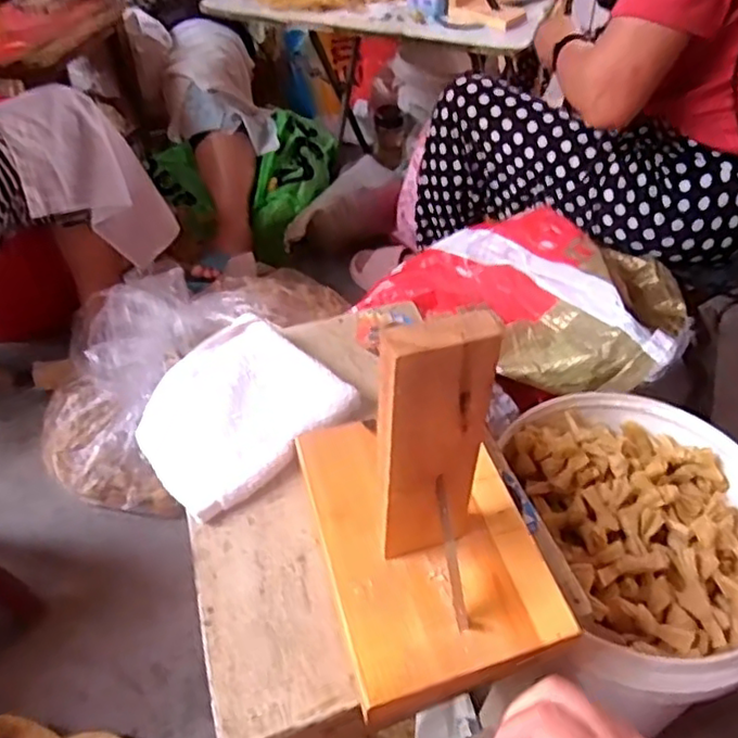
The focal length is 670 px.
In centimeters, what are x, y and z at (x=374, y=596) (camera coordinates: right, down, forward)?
(0.4, 14.5, 43.3)

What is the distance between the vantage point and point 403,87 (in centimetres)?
163.3

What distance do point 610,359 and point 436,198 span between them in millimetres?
490

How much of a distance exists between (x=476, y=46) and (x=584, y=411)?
25.80 inches

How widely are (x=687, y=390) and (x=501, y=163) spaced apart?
1.693ft

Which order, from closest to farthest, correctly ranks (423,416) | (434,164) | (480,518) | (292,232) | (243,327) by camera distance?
(423,416)
(480,518)
(243,327)
(434,164)
(292,232)

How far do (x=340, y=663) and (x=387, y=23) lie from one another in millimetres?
1037

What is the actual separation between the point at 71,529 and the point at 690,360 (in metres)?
1.034

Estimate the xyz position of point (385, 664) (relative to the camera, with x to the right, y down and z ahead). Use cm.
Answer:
(1.0, 17.6, 40.4)

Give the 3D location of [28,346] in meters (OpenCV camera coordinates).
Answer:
(-0.613, -0.041, 1.248)

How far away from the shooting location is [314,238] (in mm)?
1398

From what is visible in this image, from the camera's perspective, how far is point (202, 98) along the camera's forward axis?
1406 mm

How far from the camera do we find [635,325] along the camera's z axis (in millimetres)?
770

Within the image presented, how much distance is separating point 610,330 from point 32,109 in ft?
2.825

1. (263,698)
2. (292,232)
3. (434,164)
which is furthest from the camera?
(292,232)

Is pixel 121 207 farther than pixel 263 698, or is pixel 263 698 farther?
pixel 121 207

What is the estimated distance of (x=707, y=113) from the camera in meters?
0.849

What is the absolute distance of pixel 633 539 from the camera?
63.3cm

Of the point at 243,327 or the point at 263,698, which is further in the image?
the point at 243,327

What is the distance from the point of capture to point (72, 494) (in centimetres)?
99.3

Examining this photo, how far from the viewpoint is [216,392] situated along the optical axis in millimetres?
570

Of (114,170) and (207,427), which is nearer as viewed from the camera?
(207,427)

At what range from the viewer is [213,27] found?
149.6 cm
